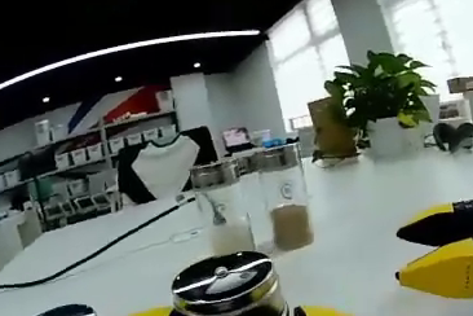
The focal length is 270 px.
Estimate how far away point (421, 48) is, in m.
1.804
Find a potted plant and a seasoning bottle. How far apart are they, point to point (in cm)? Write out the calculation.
Potted plant: at (376, 97), depth ≈ 76.7 cm
Seasoning bottle: at (281, 179), depth ≈ 31.0 cm
Gap in the image plane ≈ 48.6 cm
Depth gap = 76.7 − 31.0 = 45.7 cm
Total distance = √(gap in the image plane² + depth gap²) = √(48.6² + 45.7²) = 66.7 cm
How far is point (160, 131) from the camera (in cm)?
492.2
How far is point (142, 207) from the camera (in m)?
0.911
